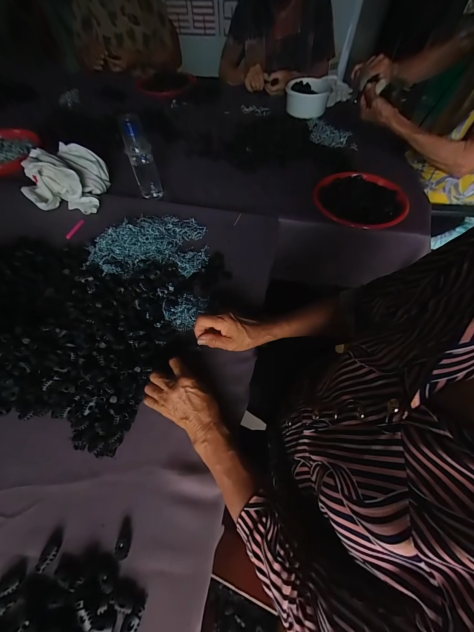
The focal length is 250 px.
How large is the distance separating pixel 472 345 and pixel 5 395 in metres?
0.571

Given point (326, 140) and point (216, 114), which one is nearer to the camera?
point (326, 140)

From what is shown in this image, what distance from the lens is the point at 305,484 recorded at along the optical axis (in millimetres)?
312

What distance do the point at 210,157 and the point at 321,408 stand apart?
82.1cm

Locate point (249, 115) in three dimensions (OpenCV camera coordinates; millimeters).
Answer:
(49, -777, 967)

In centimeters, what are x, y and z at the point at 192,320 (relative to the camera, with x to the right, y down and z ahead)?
(-8.4, 0.9, 46.6)

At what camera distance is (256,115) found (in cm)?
97.7

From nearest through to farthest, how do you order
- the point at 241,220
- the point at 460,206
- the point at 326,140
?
1. the point at 241,220
2. the point at 460,206
3. the point at 326,140

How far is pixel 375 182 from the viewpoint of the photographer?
673 millimetres

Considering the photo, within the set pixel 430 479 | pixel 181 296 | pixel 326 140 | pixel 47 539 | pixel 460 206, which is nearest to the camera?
pixel 430 479

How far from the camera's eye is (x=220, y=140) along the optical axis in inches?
32.86

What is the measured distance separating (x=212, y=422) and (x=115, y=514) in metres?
0.167

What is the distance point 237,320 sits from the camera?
1.310 ft

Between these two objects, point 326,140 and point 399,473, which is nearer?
point 399,473

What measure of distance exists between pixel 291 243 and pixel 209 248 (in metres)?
0.235

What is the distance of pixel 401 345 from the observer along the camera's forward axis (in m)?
0.234

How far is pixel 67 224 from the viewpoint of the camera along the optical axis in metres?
0.614

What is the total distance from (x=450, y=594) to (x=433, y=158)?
847mm

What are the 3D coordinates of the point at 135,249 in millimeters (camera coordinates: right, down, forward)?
(-226, -148, 554)

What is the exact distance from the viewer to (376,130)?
0.819m

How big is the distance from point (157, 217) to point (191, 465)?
55.5cm

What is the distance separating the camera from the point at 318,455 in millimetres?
259

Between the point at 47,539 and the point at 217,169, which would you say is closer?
the point at 47,539
